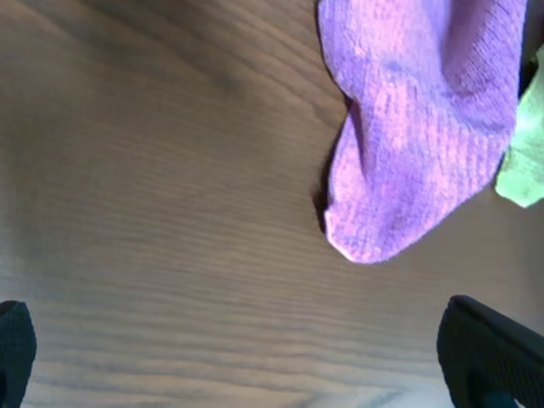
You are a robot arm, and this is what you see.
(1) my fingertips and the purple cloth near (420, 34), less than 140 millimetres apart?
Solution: no
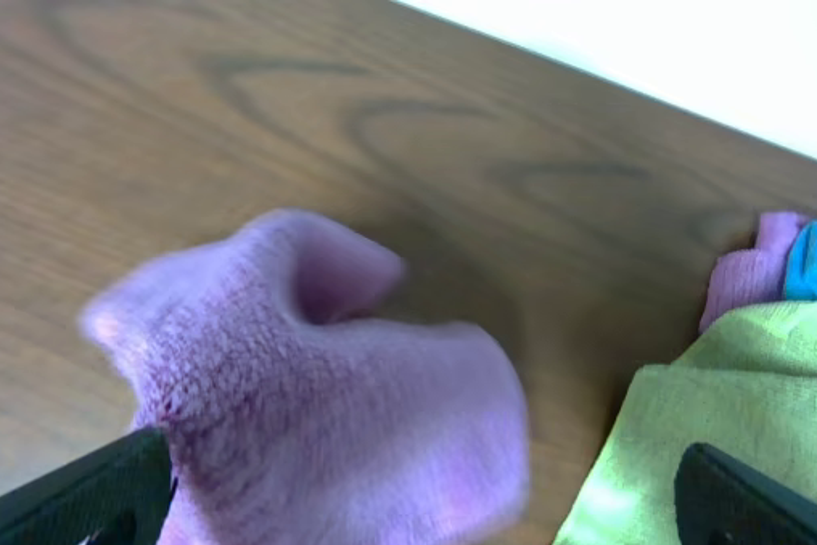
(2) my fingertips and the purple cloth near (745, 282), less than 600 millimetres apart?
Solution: yes
